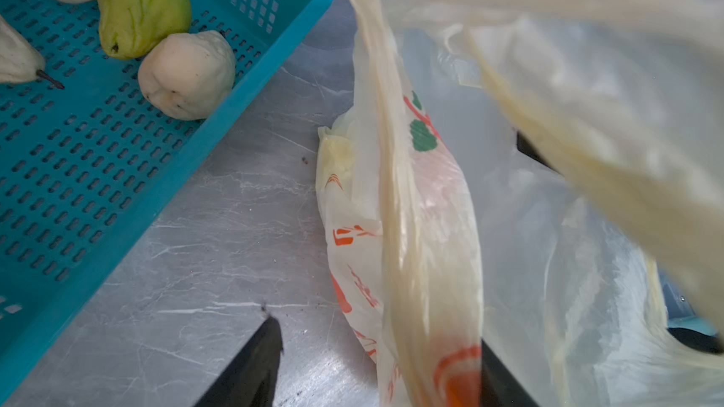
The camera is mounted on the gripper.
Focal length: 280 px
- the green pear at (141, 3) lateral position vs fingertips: Left 18 cm
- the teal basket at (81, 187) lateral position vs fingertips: Left 23 cm
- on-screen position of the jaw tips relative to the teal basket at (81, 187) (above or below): Below
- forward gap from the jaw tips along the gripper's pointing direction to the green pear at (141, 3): 19 cm
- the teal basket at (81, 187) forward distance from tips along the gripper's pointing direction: 14 cm
